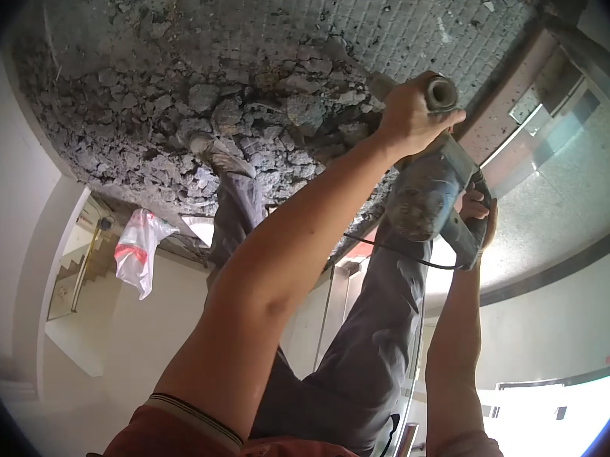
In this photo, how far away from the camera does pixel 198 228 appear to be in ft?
4.710

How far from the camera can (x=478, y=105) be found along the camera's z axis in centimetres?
38.3

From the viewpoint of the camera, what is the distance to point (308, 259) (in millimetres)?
222

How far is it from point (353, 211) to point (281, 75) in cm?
43.3

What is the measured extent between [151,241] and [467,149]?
1.837 metres

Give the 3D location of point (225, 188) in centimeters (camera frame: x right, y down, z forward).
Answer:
(-23.6, -11.6, 65.9)

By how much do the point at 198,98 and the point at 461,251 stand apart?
72.8cm

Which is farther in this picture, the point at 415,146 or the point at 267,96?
the point at 267,96

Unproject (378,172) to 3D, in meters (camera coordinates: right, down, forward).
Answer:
(0.083, -0.063, 0.251)

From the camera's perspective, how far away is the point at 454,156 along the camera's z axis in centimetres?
31.6

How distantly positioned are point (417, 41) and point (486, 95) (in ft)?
0.703

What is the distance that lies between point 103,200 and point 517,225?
305.1 cm

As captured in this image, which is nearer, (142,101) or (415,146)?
(415,146)

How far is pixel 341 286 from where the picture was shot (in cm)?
145.8

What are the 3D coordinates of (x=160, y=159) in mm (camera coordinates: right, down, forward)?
(-625, -292, 838)

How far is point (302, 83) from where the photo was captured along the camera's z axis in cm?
47.1

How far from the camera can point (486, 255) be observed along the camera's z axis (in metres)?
1.063

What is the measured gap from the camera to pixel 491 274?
1.291m

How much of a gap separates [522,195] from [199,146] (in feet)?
3.858

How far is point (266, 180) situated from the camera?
0.862 meters
